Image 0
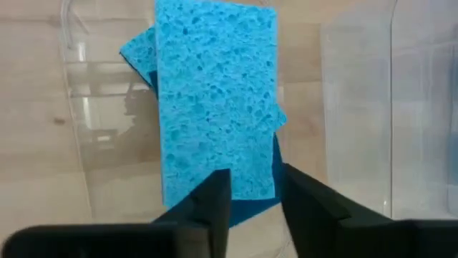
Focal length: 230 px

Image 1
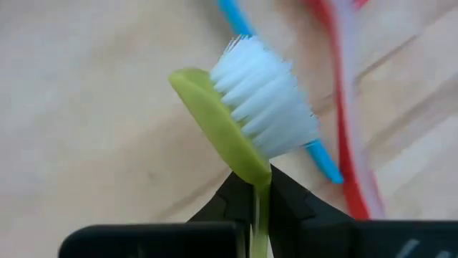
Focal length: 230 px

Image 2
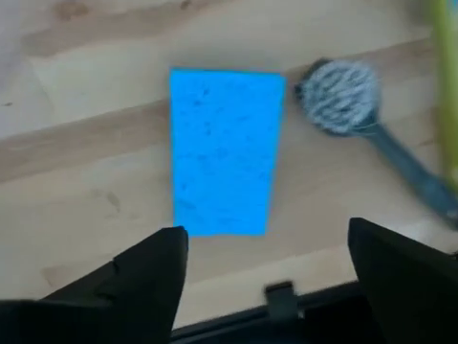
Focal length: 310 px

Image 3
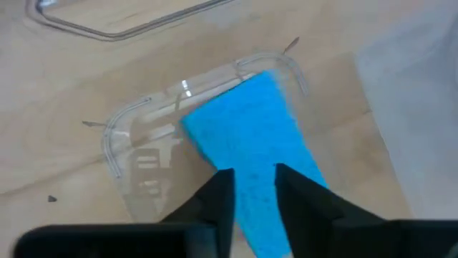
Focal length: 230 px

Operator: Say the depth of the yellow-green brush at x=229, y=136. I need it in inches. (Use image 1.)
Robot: Roughly 3.1 in.
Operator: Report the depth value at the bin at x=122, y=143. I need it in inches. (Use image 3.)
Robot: I'd estimate 6.0 in.
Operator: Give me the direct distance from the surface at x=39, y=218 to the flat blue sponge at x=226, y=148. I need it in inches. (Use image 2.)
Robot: It comes to 5.4 in.
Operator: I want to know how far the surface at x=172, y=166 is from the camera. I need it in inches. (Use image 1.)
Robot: Estimated at 6.2 in.
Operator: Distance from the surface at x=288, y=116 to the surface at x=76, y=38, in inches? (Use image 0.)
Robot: It comes to 6.3 in.
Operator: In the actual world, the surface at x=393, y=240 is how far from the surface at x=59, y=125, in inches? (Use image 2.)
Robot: They're about 7.3 in apart.
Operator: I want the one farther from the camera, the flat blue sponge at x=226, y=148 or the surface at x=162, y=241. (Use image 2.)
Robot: The flat blue sponge at x=226, y=148.
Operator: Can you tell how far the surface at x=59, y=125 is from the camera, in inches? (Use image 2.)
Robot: 7.4 in, roughly.
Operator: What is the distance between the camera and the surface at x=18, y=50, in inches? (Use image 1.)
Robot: Roughly 5.5 in from the viewpoint.
